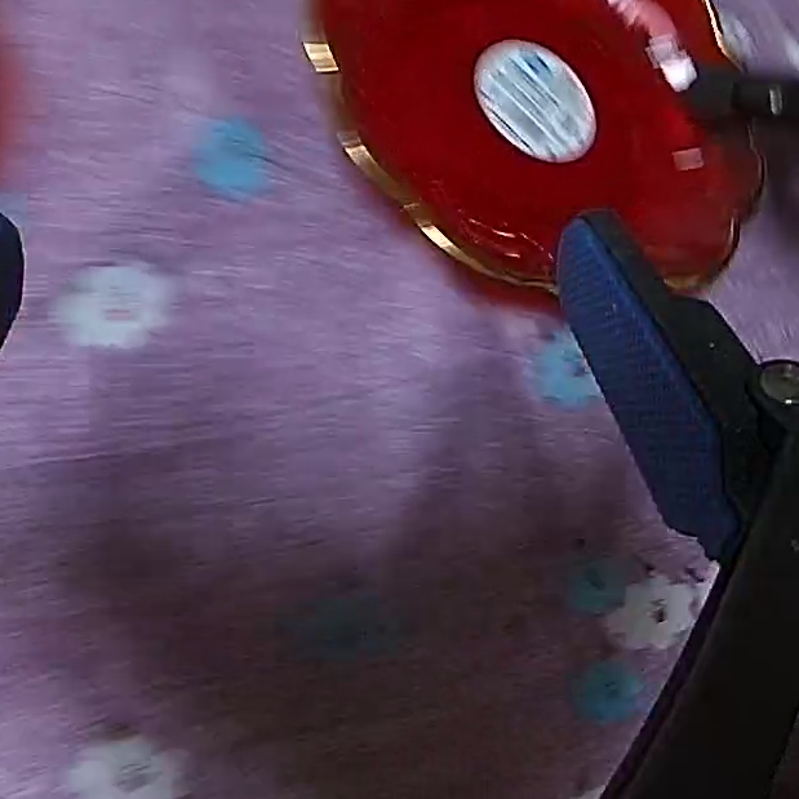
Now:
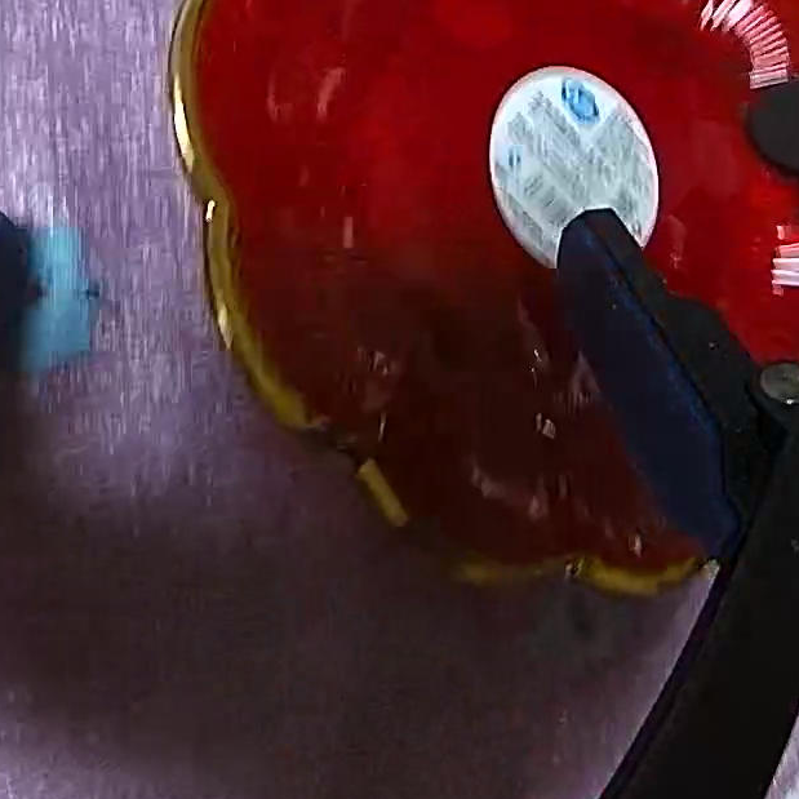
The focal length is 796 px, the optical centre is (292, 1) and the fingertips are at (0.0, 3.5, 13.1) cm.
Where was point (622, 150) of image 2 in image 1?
[567, 91]
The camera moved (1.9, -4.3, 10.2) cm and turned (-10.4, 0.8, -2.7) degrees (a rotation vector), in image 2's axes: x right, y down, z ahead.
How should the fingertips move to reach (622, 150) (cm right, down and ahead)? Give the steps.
Same point in image 1: (567, 91)
Lens distortion: noticeable, but triangulation still works here
Without the rotation = (567, 91) rotated by (10.4, -0.8, 2.7) degrees = (552, -42)
Parallax in y = -42 - 150 = -192 px
Pixels from centre = -42 - 1 = -43 px
Depth = (focal length * move down - pixels from centre * move ahead) / parallax = (796 * (-4.3) - (-43) * 10.2) / (-192) = (-3422.8 - (-438.6)) / (-192) = -2984.2 / (-192) = 15.5 cm
Right of the camera: about 6.9 cm
Down from the camera: about 3.1 cm
From the fingertips = (right, down, depth) - fingertips = (6.9, 3.1, 15.5) - (0.0, 3.5, 13.1) = (6.9, -0.4, 2.4) cm
Between the fingers? no
